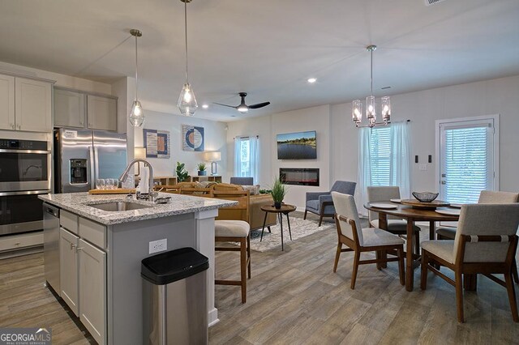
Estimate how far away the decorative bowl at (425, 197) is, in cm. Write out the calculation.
Edge pixels: (412, 194), (438, 194)
Physical size ≈ 30.9 cm
Size in pixels = 438 - 412 = 26 px
Focal length ≈ 270 px
Distance = focal length * physical size / size in pixels = 270 * 30.9 / 26 = 320.9 cm
